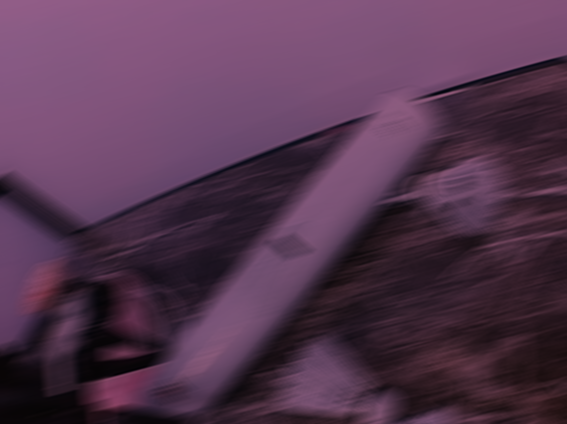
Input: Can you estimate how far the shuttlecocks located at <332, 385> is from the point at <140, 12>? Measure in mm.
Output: 460 millimetres.
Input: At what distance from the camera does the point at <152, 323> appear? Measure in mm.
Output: 504 millimetres.
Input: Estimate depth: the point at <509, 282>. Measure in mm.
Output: 278 millimetres.
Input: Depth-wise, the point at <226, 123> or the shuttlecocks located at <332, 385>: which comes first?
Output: The shuttlecocks located at <332, 385>.
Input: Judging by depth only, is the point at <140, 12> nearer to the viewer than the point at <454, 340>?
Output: No.
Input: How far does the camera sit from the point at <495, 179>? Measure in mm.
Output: 308 millimetres.
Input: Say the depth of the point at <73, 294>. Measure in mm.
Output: 275 millimetres.
